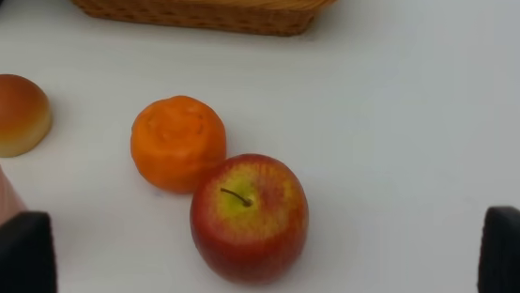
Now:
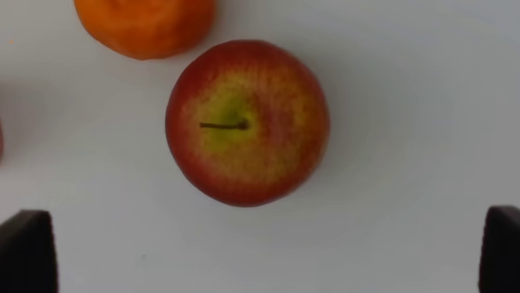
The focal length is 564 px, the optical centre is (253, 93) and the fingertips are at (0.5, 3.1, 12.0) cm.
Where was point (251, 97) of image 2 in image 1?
[254, 181]
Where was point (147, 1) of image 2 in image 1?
[184, 137]
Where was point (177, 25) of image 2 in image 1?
[202, 154]
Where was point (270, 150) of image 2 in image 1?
[267, 213]
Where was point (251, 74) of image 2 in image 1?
[255, 166]
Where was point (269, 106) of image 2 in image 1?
[267, 186]
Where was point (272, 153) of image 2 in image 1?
[269, 215]
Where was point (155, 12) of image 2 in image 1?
[188, 145]
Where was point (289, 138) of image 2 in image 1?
[281, 205]
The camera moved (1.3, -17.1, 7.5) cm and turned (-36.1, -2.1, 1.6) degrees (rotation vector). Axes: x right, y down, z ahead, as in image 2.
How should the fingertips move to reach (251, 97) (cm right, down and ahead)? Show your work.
Match in image 1: (254, 181)
Lens distortion: small
Corrected for the turn = (254, 181) rotated by (36.1, 2.1, -1.6) degrees = (274, -198)
Shift in y = -198 - 97 = -295 px
Pixels from centre = -198 - 93 = -291 px
Depth = (focal length * move down - pixels from centre * move ahead) / shift = (564 * (-17.1) - (-291) * 7.5) / (-295) = (-9644.4 - (-2182.5)) / (-295) = -7461.9 / (-295) = 25.3 cm
Right of the camera = (x - centre x) * depth / focal length = (251 - 253) * 25.3 / 564 = -0.1 cm
Down from the camera = (y - centre y) * depth / focal length = (97 - 93) * 25.3 / 564 = 0.2 cm
Offset = (right, down, depth) - fingertips = (-0.1, 0.2, 25.3) - (0.5, 3.1, 12.0) = (-0.6, -2.9, 13.3) cm
Between the fingers? no
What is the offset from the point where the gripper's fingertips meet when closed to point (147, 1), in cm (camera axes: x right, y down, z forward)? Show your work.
Match in image 1: (184, 137)
Lens distortion: small
Corrected for the turn = (184, 137) rotated by (36.1, 2.1, -1.6) degrees = (192, -252)
Shift in y = -252 - 1 = -253 px
Pixels from centre = -252 - 93 = -345 px
Depth = (focal length * move down - pixels from centre * move ahead) / shift = (564 * (-17.1) - (-345) * 7.5) / (-253) = (-9644.4 - (-2587.5)) / (-253) = -7056.9 / (-253) = 27.9 cm
Right of the camera = (x - centre x) * depth / focal length = (147 - 253) * 27.9 / 564 = -5.2 cm
Down from the camera = (y - centre y) * depth / focal length = (1 - 93) * 27.9 / 564 = -4.6 cm
Offset = (right, down, depth) - fingertips = (-5.2, -4.6, 27.9) - (0.5, 3.1, 12.0) = (-5.7, -7.7, 15.9) cm
Between the fingers? no
